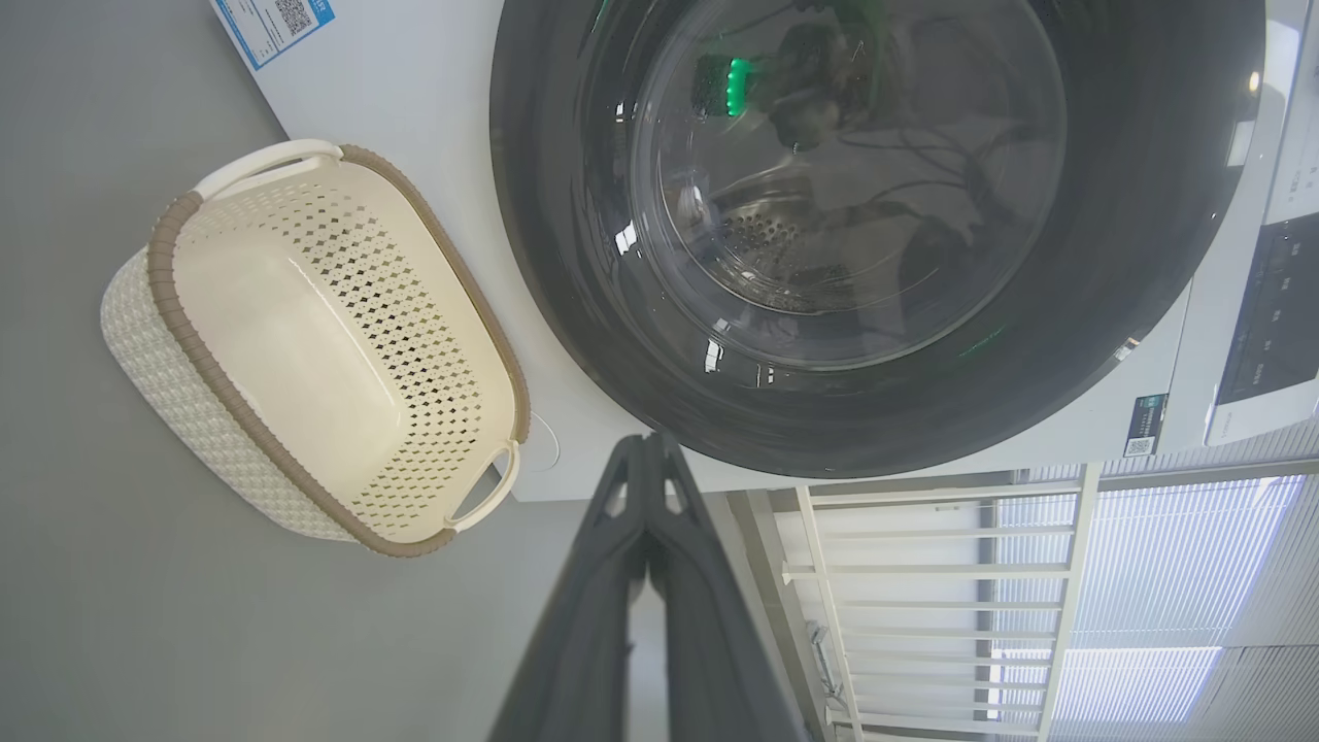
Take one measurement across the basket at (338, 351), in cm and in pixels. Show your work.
True span ≈ 23.9 cm
Edges: (197, 455), (461, 262)
Span in pixels = √((461 - 197)² + (455 - 262)²) = 327 px
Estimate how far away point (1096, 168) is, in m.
0.295
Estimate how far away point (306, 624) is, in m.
0.393
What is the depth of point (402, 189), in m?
0.413
